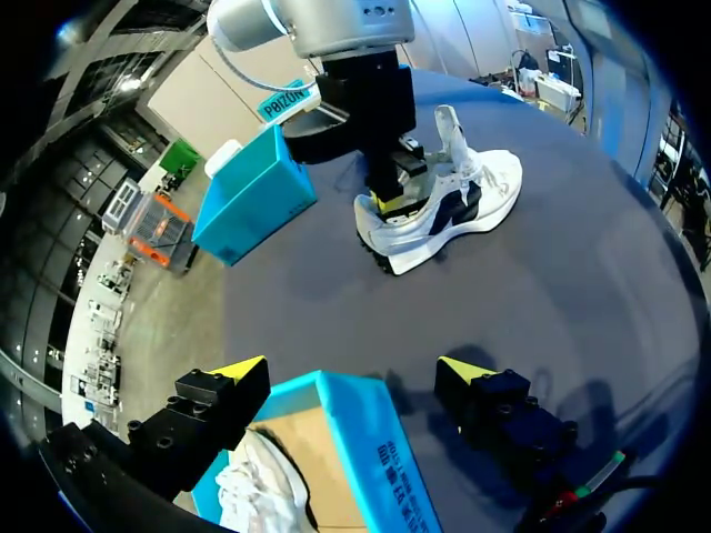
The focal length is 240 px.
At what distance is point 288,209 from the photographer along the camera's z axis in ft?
1.692

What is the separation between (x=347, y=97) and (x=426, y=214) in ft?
0.558

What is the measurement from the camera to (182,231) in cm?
252.2

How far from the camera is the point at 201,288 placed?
2.254 metres

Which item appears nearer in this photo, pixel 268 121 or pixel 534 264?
pixel 534 264

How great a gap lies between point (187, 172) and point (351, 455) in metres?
7.414

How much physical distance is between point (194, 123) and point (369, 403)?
2.887m

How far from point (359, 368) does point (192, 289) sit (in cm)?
284.1

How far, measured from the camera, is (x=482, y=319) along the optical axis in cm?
26.1

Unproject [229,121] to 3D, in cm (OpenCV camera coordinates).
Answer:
(-133.1, -161.3, 187.5)

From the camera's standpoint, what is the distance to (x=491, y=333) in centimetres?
24.7

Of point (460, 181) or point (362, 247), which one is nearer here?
point (460, 181)

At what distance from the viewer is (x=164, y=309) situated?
2.668 metres

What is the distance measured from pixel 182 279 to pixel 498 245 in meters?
3.562

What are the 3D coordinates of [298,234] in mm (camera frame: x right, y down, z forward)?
(-121, -82, 501)

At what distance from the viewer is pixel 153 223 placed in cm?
216.2

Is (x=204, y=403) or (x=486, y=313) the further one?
(x=486, y=313)

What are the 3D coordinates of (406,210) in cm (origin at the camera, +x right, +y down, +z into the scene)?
(6.4, -7.5, 27.5)

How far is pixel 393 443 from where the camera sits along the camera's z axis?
199 mm

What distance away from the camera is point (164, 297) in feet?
9.391

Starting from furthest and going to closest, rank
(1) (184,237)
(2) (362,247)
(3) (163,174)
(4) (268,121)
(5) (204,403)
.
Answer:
(3) (163,174) > (1) (184,237) > (4) (268,121) > (2) (362,247) > (5) (204,403)

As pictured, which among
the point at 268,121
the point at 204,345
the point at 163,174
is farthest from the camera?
the point at 163,174

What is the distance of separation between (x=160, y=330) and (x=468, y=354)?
12.486ft
